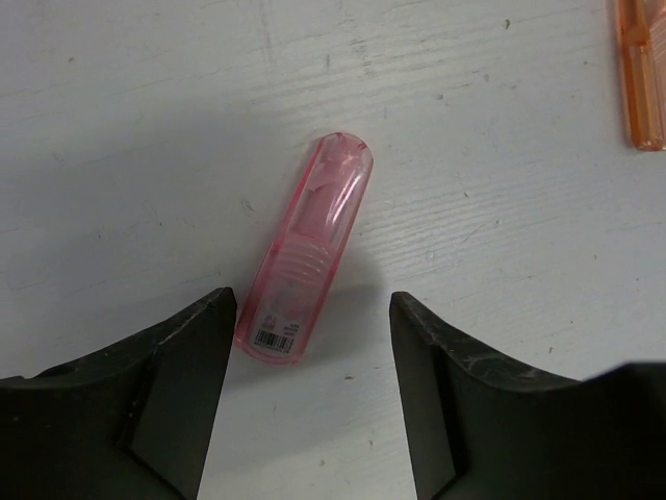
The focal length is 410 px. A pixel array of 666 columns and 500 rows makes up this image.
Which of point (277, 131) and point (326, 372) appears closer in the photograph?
point (277, 131)

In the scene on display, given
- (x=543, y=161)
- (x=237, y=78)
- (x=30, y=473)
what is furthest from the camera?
(x=543, y=161)

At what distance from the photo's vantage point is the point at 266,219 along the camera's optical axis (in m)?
0.147

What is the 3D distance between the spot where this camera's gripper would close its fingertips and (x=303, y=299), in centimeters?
0.3

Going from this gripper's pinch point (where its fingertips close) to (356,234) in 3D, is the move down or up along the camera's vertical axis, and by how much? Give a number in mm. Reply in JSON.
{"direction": "up", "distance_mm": 24}

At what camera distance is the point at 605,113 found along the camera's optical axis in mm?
160

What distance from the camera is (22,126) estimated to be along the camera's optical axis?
0.125 m

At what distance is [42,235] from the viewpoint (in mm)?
135

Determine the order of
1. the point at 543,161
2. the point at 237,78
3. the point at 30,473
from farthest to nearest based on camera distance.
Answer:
the point at 543,161 → the point at 237,78 → the point at 30,473

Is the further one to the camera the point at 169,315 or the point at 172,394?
the point at 169,315

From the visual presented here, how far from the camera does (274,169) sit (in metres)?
0.143

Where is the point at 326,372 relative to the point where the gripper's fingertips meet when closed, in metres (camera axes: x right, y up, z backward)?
(0.006, -0.032, -0.018)

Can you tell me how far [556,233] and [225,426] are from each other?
15.9 cm

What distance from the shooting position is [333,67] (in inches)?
5.40

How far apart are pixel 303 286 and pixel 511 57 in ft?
0.370

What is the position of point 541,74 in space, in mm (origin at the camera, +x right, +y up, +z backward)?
(81, 67, -151)

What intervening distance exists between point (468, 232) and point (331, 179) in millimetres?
62

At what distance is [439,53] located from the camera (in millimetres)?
142

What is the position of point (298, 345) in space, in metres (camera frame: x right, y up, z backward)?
(-0.010, -0.035, -0.157)

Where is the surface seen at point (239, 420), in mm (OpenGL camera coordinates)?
(-35, -68, -166)

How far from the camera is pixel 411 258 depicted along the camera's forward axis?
0.529 feet

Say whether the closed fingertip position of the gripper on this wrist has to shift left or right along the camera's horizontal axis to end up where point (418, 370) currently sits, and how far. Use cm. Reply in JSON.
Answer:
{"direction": "right", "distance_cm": 2.8}

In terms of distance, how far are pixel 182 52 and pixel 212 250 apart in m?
0.065

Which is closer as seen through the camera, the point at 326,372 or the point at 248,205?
the point at 248,205

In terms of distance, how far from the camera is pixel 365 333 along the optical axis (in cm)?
16.6

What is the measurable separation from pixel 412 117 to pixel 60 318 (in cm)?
14.4
